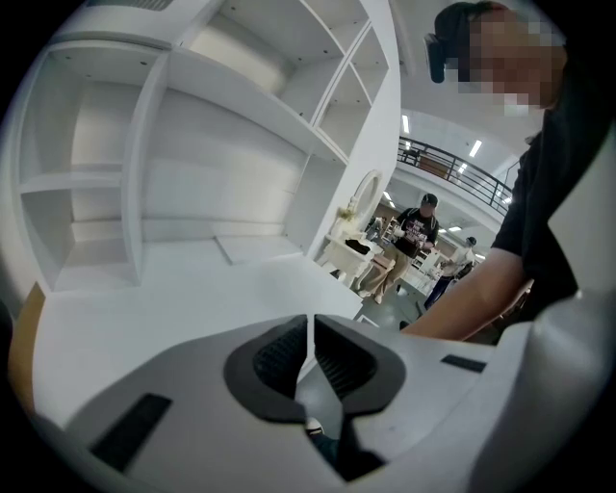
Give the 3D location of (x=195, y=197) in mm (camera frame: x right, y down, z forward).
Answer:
(-416, -178, 442)

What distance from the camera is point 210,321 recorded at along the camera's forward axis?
0.907 ft

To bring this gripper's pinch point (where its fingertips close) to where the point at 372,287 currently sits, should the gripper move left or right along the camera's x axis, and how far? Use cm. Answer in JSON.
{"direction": "right", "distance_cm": 103.0}

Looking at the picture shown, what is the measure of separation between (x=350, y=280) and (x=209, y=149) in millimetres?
1344

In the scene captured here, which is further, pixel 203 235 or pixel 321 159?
pixel 321 159

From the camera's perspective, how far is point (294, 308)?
16.77 inches

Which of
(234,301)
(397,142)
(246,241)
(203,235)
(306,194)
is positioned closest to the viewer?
(234,301)

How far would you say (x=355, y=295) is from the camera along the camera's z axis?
0.635 m

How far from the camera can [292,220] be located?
0.828 m

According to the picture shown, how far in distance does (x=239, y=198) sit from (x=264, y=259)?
0.286 m

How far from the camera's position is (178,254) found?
0.394 meters

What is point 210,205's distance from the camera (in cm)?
49.9

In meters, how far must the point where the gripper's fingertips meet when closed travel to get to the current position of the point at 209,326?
0.306

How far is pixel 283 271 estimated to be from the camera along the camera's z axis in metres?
0.583

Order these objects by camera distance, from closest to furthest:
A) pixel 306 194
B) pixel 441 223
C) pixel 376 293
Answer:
pixel 306 194 < pixel 376 293 < pixel 441 223

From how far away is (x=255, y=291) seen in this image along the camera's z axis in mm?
423

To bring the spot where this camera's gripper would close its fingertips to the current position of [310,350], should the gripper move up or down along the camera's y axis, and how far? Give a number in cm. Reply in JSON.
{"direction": "down", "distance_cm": 20.8}

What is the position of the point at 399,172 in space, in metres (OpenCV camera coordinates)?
(2.550, -2.047, 3.415)

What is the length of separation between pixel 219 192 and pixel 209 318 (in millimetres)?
457

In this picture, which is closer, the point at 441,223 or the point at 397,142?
the point at 397,142

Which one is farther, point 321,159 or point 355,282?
point 355,282

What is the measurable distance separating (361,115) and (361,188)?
914 millimetres

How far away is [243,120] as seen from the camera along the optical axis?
1.330 ft

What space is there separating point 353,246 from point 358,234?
0.363 meters

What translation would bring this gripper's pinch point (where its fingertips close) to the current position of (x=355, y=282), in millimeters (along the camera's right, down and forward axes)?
(753, 543, 2140)

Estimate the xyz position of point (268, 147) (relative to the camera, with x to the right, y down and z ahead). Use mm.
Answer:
(-173, -419, 537)

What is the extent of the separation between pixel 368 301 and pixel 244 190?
2280 mm
